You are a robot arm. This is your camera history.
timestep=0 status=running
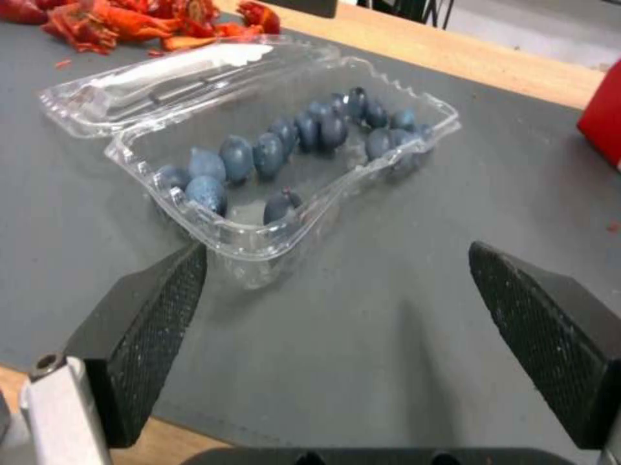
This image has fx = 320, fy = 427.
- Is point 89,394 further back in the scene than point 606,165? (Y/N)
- N
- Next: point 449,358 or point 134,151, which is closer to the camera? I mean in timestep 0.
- Of point 449,358 and point 134,151, the camera is closer to point 449,358.
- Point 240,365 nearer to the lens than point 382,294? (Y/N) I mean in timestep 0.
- Y
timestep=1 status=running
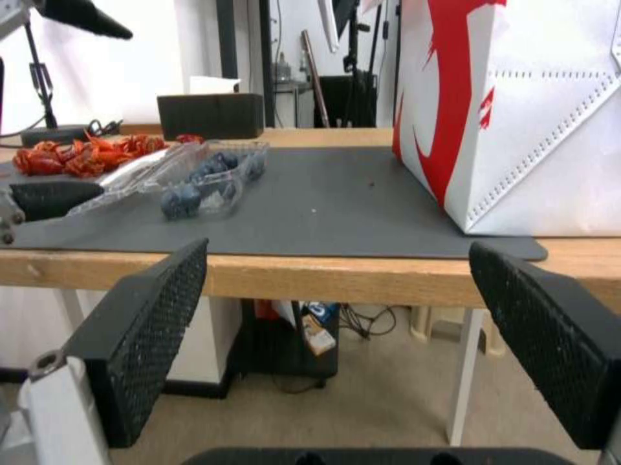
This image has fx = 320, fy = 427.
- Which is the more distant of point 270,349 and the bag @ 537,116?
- Ranking point 270,349 and the bag @ 537,116 by depth, the farther comes out as point 270,349.
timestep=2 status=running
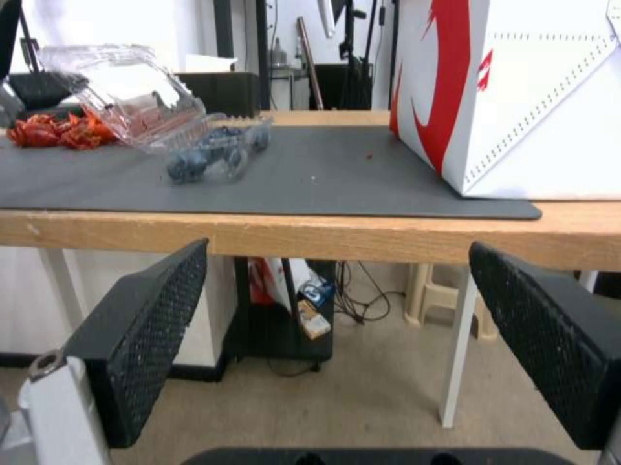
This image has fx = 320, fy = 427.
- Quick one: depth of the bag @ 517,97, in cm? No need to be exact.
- The bag @ 517,97 has a depth from the camera of 24 centimeters.
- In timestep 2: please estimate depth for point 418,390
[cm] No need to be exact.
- Relative to the camera, point 418,390 sits at a depth of 114 centimeters.
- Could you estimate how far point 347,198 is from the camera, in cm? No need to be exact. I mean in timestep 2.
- Measured from the camera, point 347,198 is 27 centimeters away.
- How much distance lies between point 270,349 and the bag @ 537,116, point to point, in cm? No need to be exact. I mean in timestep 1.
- Going straight from point 270,349 to the bag @ 537,116 covers 113 centimeters.
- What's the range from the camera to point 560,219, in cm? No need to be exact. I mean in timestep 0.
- The estimated depth of point 560,219 from the camera is 21 centimeters.
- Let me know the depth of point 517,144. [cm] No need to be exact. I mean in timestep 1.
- The distance from the camera to point 517,144 is 24 centimeters.
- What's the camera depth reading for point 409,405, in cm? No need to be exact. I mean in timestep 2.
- The range from the camera to point 409,405 is 108 centimeters.
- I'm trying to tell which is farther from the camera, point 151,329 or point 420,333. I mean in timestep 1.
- Between point 151,329 and point 420,333, the object deeper in the scene is point 420,333.
